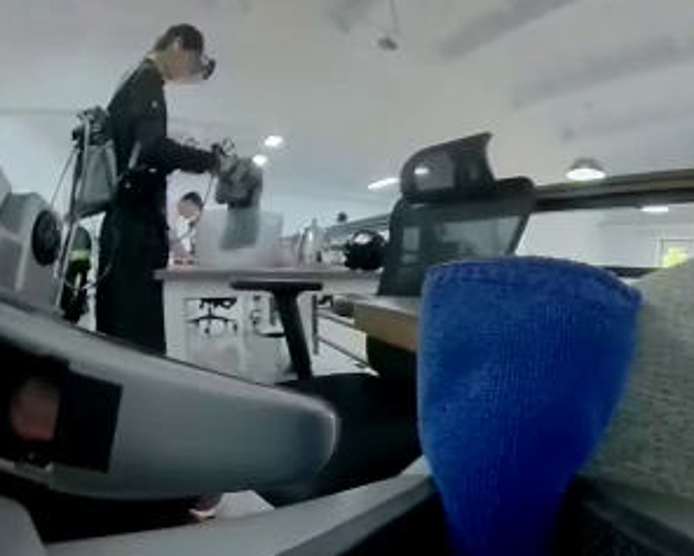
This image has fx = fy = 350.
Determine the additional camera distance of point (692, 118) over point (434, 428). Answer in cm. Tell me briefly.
Just about 287 centimeters.
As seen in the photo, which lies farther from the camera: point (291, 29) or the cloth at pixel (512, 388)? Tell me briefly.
Point (291, 29), it's more distant.
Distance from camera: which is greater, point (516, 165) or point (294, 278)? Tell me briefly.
I'd go with point (516, 165).
